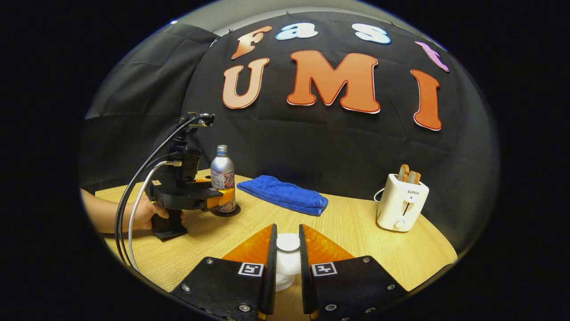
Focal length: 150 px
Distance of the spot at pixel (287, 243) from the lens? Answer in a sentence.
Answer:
The distance from the camera to the spot at pixel (287, 243) comes out to 11.3 centimeters.
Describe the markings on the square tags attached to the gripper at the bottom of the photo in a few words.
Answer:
Black-and-white blocky marker patterns
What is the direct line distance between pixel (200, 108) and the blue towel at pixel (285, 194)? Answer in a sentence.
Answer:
The distance of pixel (200, 108) from the blue towel at pixel (285, 194) is about 79.6 centimeters.
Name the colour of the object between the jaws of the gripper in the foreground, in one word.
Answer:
White
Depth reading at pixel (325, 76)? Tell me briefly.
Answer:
Measured from the camera, pixel (325, 76) is 45.2 centimeters away.
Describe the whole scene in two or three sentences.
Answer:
A fisheye view shows a light wooden table with a bottle, a folded blue cloth and a white toaster holding slices of bread, in front of a dark cloth backdrop with large letters on it. On the left, a hand holds a black gripper device with cables next to the bottle. In the foreground, a black gripper with orange fingers has a rounded white object between its jaws.
